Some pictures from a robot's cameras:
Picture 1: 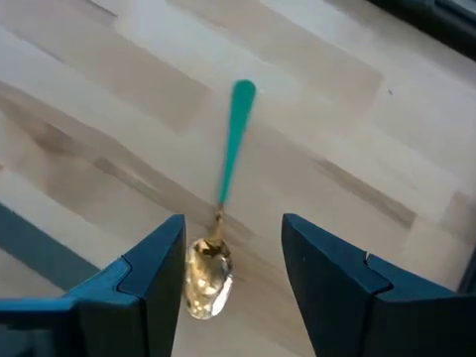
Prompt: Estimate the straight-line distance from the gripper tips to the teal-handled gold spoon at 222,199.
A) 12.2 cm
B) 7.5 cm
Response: A

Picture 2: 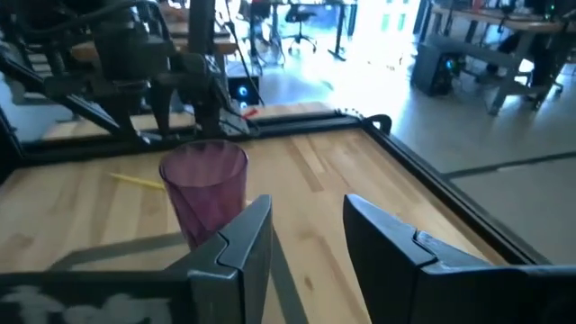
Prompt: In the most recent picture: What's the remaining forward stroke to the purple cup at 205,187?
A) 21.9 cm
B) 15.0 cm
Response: B

